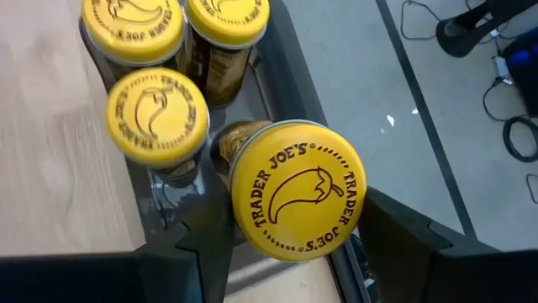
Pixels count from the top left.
If the robot picked up the yellow lid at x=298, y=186, which way would it have to carry it in the image to reach the yellow-lidded jar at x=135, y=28, down or up?
[1] up
[2] down
-> 1
From the camera's view, to reach the yellow-lidded jar, which way must the yellow lid travel horizontally?
[1] left
[2] right
-> 1
What depth direction, closer to the camera or farther from it, takes the yellow lid to the yellow-lidded jar?
[1] farther
[2] closer
-> 1
Do you think the yellow lid is narrow enough for the gripper fingers if they open to 2 cm?
[1] Yes
[2] No
-> 2
